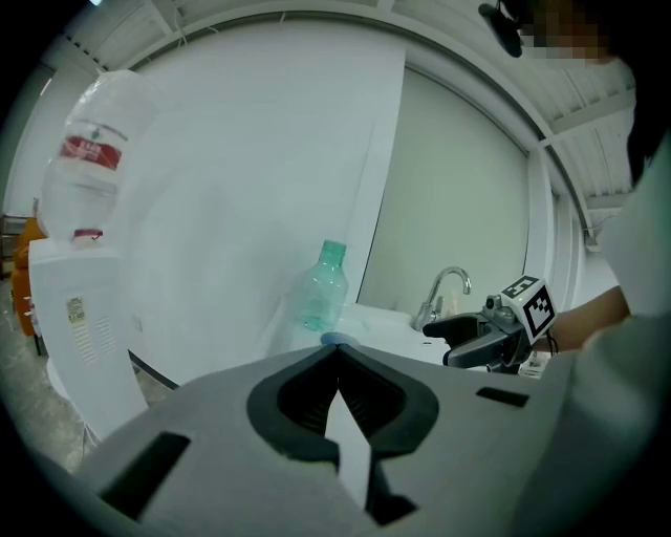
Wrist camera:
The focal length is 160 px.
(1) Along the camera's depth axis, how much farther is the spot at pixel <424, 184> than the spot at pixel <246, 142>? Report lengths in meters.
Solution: 0.216
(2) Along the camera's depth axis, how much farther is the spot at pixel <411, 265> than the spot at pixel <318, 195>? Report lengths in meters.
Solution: 0.192
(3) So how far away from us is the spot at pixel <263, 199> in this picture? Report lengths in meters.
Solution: 0.501
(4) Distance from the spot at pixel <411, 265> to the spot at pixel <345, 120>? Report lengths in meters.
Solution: 0.699
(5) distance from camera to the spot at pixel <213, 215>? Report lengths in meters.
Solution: 0.488
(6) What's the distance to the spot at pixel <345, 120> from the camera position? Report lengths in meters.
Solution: 0.497
